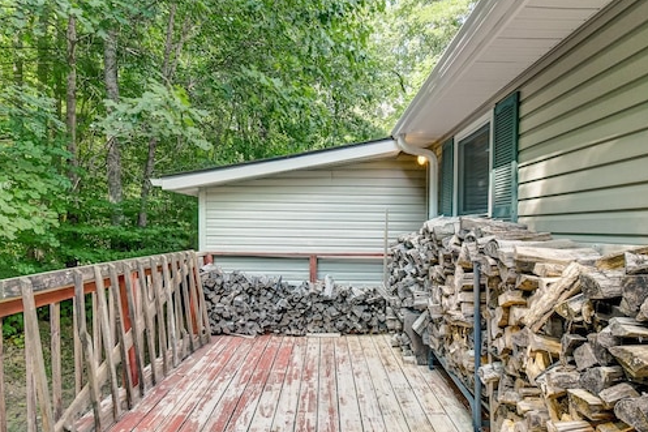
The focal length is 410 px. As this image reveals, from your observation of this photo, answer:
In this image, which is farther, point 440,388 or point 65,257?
point 65,257

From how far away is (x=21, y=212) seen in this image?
4.94m

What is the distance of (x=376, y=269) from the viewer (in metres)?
6.66

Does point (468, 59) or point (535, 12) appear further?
point (468, 59)

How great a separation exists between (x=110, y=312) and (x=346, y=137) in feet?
28.0

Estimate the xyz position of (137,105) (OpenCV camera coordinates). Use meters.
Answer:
(-2.58, -1.52, 5.78)

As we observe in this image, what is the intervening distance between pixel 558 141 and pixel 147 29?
7.69 m

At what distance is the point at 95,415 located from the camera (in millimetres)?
2714

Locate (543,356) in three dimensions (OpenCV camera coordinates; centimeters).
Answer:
(106, 68, 192)

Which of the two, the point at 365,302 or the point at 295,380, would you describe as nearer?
the point at 295,380

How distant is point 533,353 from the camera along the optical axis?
6.42ft

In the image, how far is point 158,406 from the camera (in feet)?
10.5

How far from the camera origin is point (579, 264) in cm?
175

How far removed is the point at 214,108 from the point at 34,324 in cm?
698

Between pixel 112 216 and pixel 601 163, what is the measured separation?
7108 millimetres

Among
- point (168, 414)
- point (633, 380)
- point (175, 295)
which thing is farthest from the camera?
point (175, 295)

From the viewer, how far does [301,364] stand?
4273mm

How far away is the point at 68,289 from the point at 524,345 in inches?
116

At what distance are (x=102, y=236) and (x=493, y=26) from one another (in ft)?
20.7

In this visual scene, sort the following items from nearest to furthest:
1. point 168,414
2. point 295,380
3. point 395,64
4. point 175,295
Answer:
point 168,414
point 295,380
point 175,295
point 395,64

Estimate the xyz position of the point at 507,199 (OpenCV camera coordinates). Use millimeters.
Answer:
(1666, -147, 3680)

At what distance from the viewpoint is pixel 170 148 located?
950 cm

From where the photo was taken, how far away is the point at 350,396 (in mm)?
3408
